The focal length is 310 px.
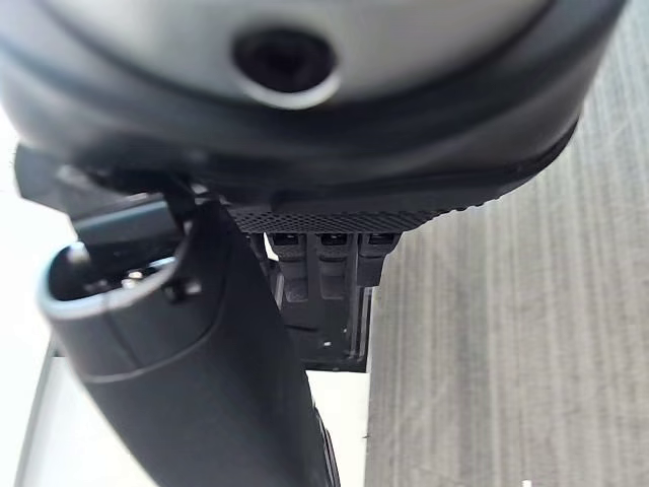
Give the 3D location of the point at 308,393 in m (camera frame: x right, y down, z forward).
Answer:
(-0.004, 0.038, 0.083)

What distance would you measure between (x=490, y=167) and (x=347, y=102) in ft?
0.111

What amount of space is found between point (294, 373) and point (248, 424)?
0.053 ft

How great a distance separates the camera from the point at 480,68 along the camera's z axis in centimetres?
4.7

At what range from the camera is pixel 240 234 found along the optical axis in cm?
6.6

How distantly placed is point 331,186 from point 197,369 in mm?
43

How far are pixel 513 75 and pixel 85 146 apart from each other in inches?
2.77

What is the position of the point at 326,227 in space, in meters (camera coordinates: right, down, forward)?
(0.001, -0.008, 0.093)

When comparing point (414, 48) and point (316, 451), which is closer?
point (414, 48)

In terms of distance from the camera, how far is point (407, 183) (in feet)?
0.216

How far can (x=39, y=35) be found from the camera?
0.039 metres

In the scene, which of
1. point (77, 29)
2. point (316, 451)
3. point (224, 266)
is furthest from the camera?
point (316, 451)

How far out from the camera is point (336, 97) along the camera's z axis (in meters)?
0.049

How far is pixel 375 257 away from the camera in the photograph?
13.4 centimetres

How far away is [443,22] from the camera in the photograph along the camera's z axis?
0.135 feet

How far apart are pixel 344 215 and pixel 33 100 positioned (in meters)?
0.065

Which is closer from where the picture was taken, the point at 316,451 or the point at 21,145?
the point at 21,145

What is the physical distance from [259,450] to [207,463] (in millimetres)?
11

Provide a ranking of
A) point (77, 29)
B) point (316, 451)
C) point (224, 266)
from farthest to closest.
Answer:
point (316, 451)
point (224, 266)
point (77, 29)

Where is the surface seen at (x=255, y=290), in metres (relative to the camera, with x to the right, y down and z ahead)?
(-0.015, 0.008, 0.067)

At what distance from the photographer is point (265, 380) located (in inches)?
2.63

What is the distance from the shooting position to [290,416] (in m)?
0.073

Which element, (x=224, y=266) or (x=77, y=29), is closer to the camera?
(x=77, y=29)
